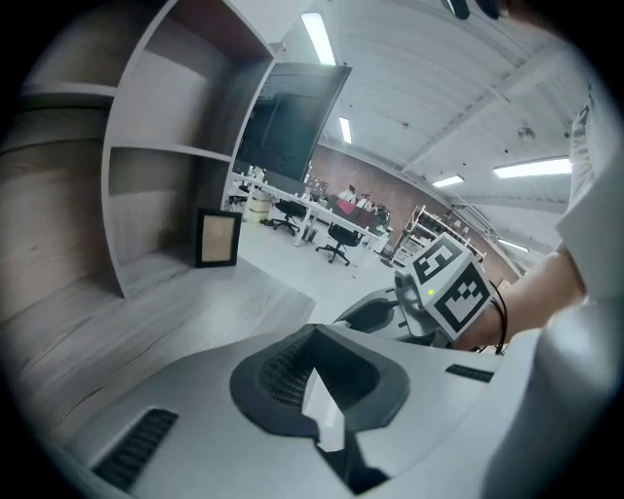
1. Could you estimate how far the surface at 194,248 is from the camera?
About 385 mm from the camera.
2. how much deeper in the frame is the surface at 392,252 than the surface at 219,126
4139 mm.
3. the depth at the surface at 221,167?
Close to 297 mm.
